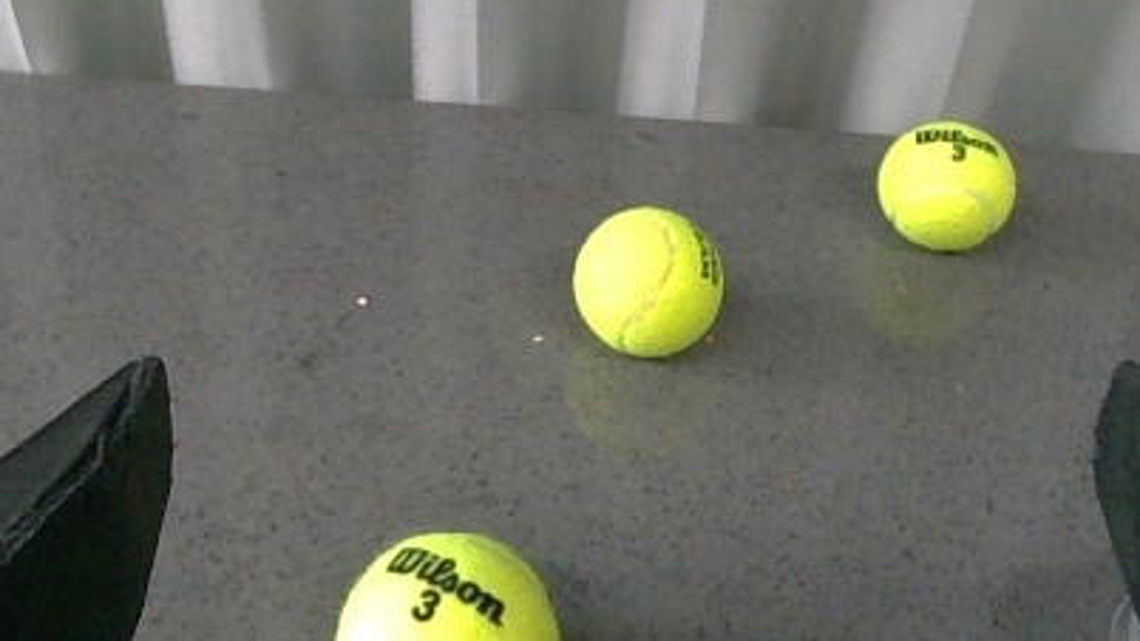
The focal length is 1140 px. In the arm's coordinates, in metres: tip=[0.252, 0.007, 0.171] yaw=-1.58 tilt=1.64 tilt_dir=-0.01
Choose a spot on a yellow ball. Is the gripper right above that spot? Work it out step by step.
Yellow ball: pixel (449, 633)
Spot straight below the gripper: below the picture
Gap right in the picture ≈ -0.023 m
Gap up in the picture ≈ 0.149 m
Picture right, in the arm's axes = (cos(yaw), sin(yaw)) = (cos(-1.58), sin(-1.58)) = (-0.009, -1.000)
Picture up, in the arm's axes = (-sin(yaw), cos(yaw)) = (1.000, -0.009)
Move = gap right * picture right + gap up * picture up = -0.023 * (-0.009, -1.000) + 0.149 * (1.000, -0.009) = (0.149, 0.022) m
New position = tip + move = (0.252, 0.007) + (0.149, 0.022) = (0.401, 0.029) m
Length of the move = sqrt(0.149^2 + 0.022^2) = 0.151 m
Lined up (within 0.02 m)? 0.151 >= 0.02, so no
